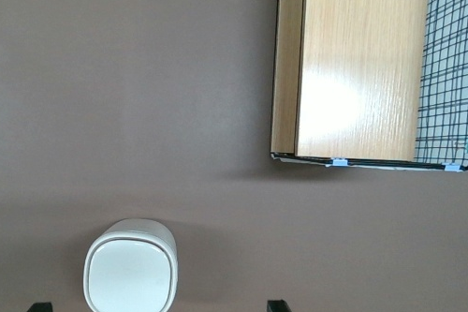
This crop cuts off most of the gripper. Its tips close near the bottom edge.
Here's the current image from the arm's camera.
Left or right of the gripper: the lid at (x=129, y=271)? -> Left
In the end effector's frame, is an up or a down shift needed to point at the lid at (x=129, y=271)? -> Down
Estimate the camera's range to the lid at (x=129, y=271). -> Roughly 513 millimeters
